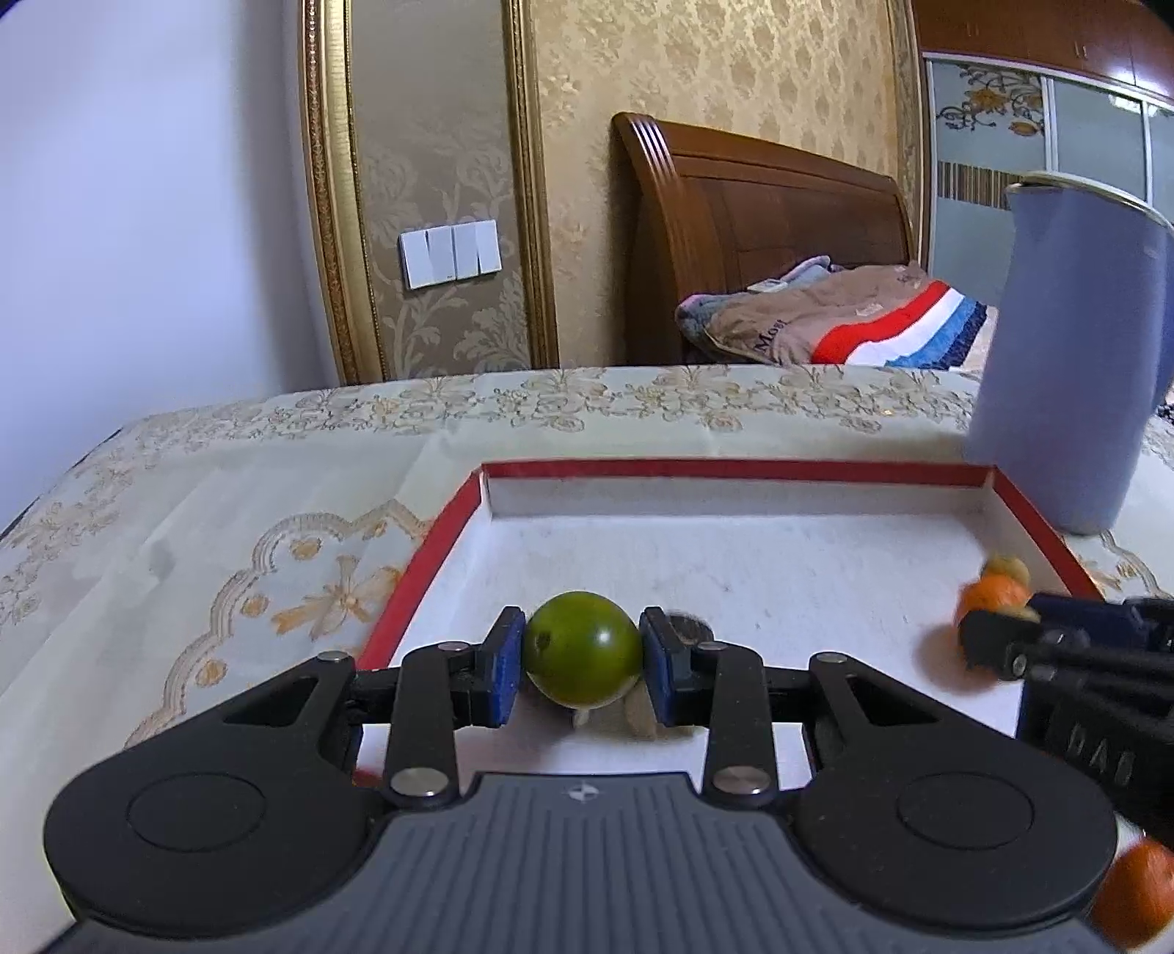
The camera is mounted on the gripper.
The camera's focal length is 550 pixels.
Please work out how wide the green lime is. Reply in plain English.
About 33 millimetres across.
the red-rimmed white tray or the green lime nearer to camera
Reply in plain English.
The green lime is the nearer one.
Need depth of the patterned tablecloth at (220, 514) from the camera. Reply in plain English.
I'd say 342 millimetres.
